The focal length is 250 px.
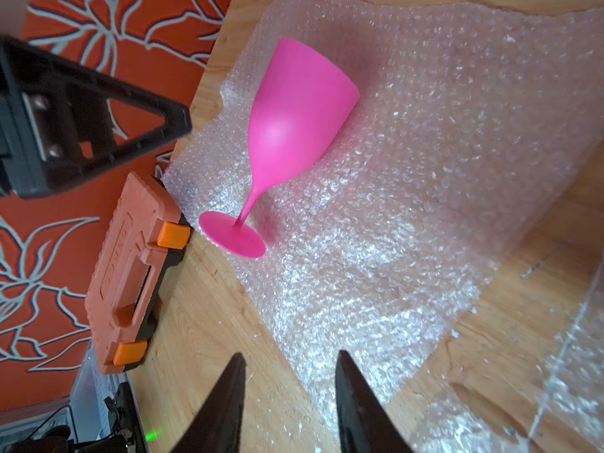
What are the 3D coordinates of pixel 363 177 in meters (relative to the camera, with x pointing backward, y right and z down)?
(-0.228, 0.054, -0.041)

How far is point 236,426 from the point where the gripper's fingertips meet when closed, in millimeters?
25

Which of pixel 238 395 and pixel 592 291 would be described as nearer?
pixel 238 395

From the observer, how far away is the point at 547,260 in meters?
0.149

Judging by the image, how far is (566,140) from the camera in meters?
0.152

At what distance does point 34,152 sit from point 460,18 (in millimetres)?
296

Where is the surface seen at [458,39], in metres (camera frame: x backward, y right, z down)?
(-0.199, 0.121, -0.135)

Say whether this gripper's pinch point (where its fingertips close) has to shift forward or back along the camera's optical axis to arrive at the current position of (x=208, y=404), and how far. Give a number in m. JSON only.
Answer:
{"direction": "back", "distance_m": 0.027}

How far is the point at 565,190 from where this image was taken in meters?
0.149

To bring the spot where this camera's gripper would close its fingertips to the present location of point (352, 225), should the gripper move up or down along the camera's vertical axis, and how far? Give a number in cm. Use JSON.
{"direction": "up", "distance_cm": 5.0}

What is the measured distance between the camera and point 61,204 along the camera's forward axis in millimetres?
451

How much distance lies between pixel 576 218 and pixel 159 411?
0.491m

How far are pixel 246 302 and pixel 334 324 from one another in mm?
117

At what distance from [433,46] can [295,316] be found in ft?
0.818

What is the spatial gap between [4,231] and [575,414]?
2.322 ft

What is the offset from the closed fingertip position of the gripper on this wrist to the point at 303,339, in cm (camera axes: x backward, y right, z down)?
(-14.2, 0.4, 4.9)

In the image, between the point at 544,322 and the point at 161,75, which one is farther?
the point at 161,75

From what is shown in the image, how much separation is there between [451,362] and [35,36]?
613 mm

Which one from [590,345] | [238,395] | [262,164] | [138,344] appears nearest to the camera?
[238,395]

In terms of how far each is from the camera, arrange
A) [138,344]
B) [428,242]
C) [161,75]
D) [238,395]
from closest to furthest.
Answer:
[238,395]
[428,242]
[138,344]
[161,75]

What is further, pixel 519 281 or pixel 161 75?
pixel 161 75

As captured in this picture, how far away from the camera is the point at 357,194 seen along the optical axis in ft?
0.751

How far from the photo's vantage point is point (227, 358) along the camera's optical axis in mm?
297

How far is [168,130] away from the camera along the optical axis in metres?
0.170

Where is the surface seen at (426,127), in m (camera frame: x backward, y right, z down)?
(-0.202, 0.097, -0.073)

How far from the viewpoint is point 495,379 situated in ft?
0.506

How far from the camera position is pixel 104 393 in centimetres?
48.1
